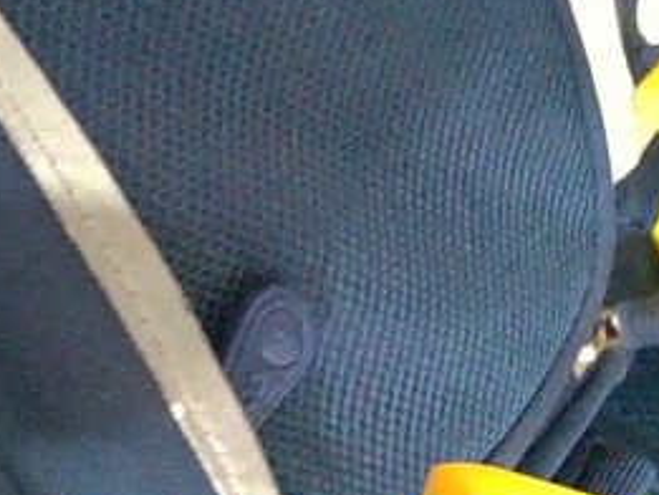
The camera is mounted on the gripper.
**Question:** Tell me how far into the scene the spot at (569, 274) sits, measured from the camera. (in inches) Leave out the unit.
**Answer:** 7.3

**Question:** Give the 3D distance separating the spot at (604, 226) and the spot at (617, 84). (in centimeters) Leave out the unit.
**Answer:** 3.3

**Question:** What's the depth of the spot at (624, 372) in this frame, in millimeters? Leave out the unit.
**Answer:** 233

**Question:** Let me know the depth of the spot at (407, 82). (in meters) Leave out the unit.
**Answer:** 0.154

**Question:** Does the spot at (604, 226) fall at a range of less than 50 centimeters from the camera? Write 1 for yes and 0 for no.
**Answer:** 1

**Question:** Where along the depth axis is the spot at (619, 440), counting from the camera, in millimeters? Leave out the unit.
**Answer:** 240

